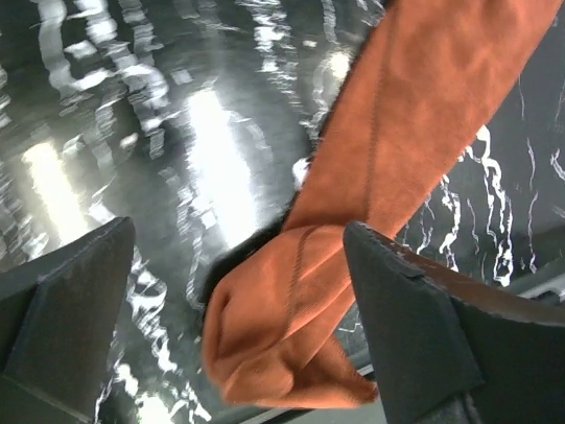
The approach-axis offset between the TCP and the brown towel located at [458, 32] is 9in.
Compared with the fingertips, the brown towel located at [458, 32] sits off to the side by 7in to the right.
